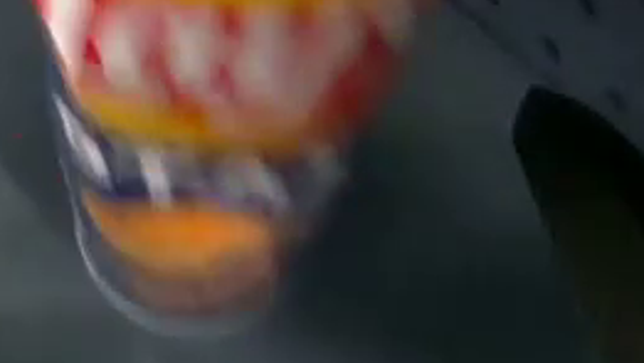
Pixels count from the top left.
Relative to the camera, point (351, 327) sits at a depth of 0.240 meters.
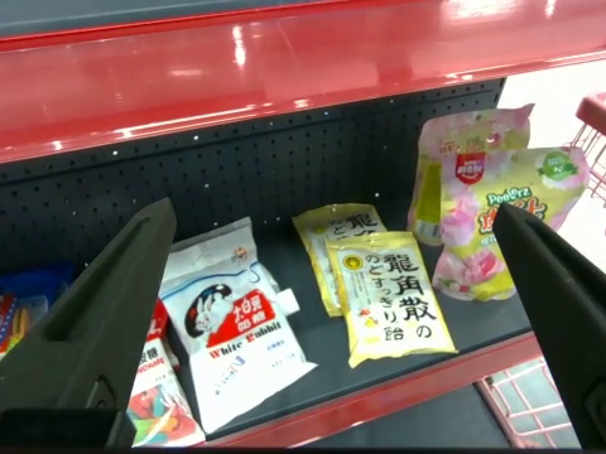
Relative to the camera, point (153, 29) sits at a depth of 0.151 meters.
